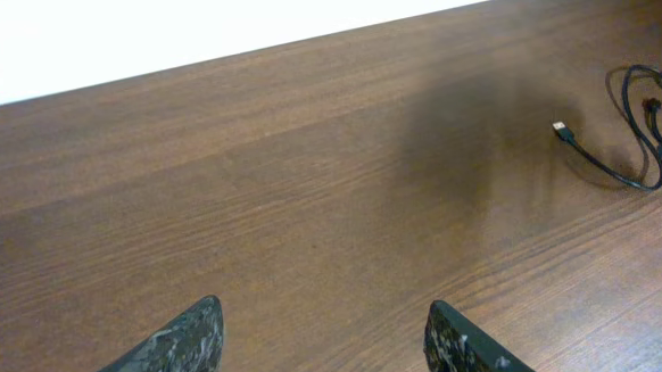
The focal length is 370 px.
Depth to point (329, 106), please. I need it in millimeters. 479 mm
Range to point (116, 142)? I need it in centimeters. 41.4 cm
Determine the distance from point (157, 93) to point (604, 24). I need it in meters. 0.759 m
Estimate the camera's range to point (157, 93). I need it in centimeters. 45.5 cm
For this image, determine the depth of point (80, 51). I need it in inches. 16.1 in
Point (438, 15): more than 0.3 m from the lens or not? yes
